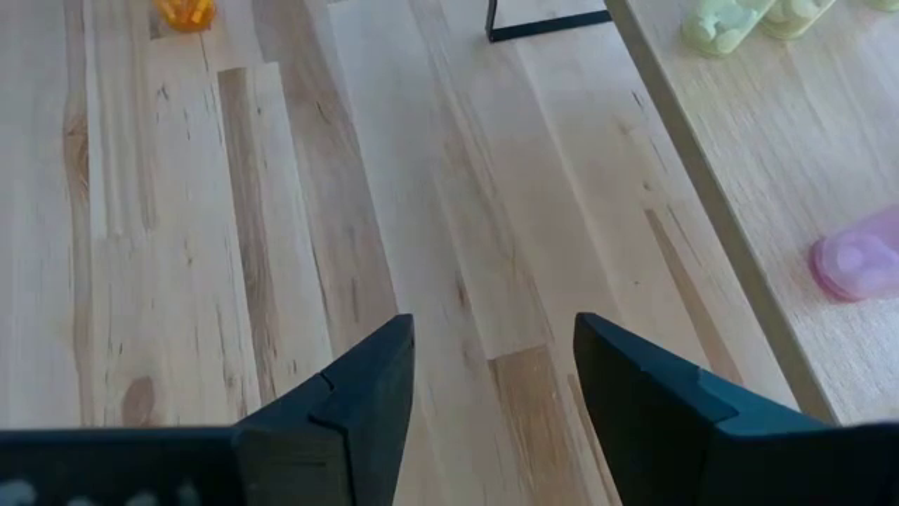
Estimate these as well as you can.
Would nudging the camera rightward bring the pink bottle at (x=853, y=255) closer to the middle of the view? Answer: yes
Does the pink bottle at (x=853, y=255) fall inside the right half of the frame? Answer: yes
